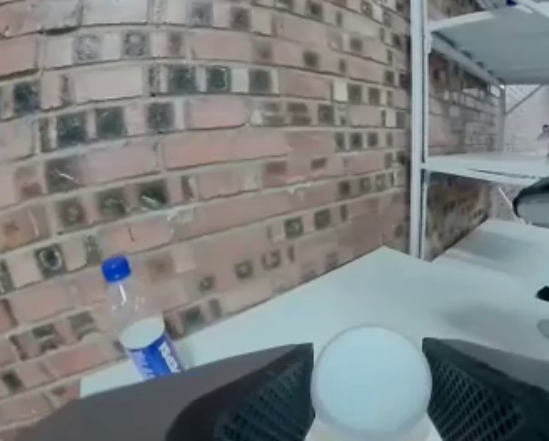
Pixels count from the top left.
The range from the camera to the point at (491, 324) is 329mm.
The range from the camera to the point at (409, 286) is 516mm.
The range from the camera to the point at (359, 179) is 637mm.
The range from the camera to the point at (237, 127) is 479mm.
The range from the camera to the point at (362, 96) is 583mm.
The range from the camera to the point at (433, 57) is 668mm.
